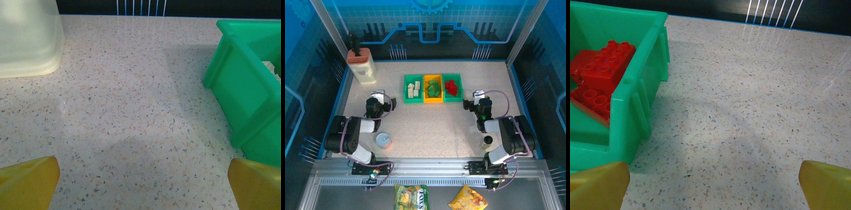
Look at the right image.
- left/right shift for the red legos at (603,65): left: 12 centimetres
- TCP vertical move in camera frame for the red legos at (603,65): up
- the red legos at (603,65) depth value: 18 centimetres
